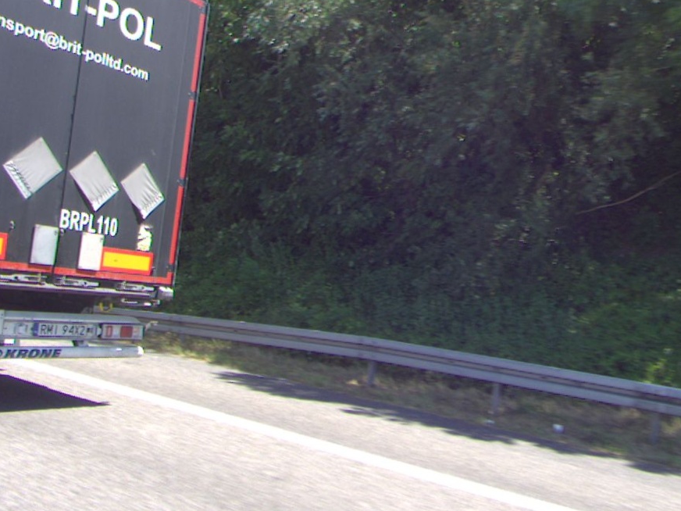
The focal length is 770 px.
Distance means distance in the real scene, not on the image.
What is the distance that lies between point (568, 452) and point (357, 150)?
10.3 meters

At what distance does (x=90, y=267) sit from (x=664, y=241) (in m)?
12.9

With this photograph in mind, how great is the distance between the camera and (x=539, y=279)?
1439cm

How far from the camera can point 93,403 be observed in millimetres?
7762

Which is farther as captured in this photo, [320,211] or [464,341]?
[320,211]

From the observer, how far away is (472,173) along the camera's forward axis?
15.7 m

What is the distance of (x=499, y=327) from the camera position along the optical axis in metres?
12.6

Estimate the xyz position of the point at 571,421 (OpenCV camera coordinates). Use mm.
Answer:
(3032, 2088, 9767)

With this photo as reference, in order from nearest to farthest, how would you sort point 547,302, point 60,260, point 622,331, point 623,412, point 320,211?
point 60,260
point 623,412
point 622,331
point 547,302
point 320,211

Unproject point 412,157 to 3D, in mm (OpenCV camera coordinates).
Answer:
(1490, -1894, 15512)

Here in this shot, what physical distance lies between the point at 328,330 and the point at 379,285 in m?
1.85

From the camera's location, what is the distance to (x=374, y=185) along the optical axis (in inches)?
634

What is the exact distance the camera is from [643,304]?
12.6 m

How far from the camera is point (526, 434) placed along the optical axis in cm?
888

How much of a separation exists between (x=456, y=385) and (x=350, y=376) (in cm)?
174

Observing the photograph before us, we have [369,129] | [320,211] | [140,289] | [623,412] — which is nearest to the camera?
[140,289]

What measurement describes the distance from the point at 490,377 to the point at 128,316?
190 inches

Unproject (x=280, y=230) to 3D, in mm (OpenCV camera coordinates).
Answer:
(-1315, -547, 18049)

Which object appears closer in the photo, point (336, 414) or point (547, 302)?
point (336, 414)

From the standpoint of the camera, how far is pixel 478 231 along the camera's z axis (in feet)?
47.1

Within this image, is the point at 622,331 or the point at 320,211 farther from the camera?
the point at 320,211

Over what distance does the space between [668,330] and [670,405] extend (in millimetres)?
3460

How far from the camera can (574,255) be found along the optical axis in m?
15.1
